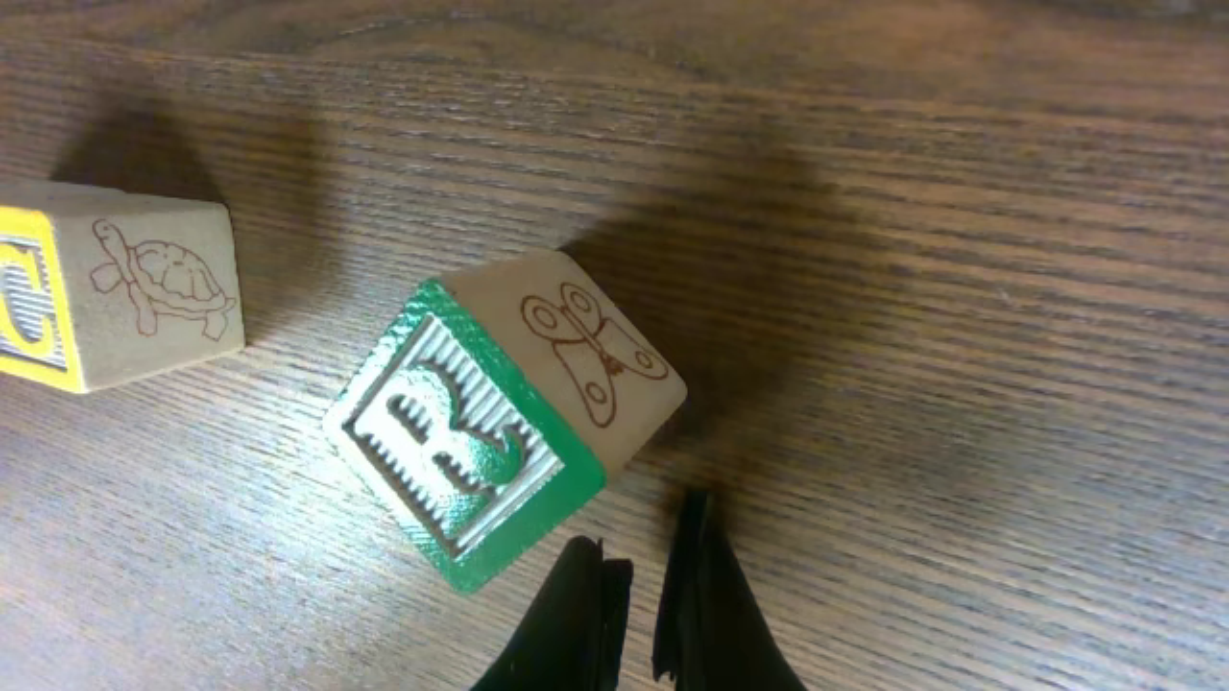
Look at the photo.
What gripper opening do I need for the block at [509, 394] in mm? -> 40
